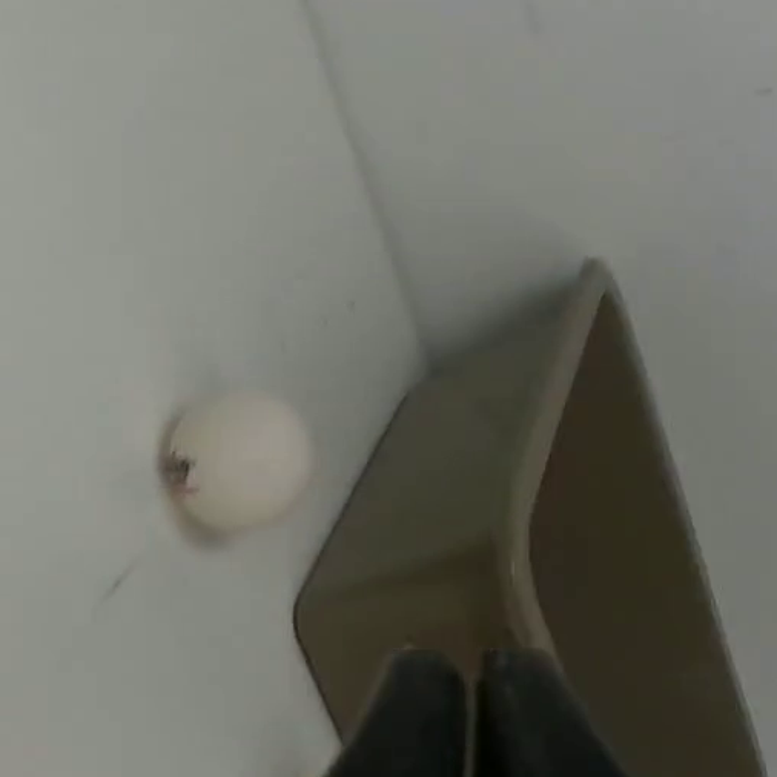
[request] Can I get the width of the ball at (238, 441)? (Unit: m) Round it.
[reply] about 0.04 m
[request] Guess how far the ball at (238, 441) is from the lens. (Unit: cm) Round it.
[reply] about 38 cm
